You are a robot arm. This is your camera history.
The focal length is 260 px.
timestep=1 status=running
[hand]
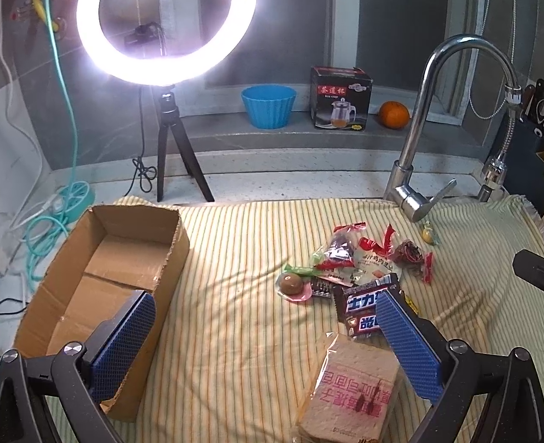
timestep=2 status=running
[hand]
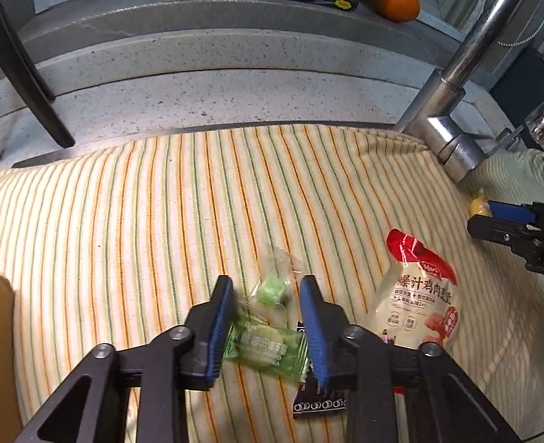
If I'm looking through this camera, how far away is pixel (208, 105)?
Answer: 0.229 metres
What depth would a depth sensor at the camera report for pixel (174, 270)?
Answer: 0.128 metres
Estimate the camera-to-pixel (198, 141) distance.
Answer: 0.174 metres
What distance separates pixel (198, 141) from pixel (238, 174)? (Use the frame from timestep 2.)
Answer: 0.043 metres
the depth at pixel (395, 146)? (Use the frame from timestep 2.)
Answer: 0.200 metres
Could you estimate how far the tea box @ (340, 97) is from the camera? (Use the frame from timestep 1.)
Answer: 0.459 metres
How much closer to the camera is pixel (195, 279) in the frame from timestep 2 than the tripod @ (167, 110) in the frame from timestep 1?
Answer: 0.236 metres
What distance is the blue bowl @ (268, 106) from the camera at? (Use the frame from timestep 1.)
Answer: 0.463 metres
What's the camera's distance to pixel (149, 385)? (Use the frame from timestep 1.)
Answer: 0.220 metres
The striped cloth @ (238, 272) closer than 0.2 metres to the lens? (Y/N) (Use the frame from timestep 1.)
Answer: N
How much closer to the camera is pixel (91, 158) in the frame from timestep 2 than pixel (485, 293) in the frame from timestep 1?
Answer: 0.131 metres
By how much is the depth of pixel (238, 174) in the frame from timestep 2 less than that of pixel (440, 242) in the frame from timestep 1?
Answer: 0.198 metres
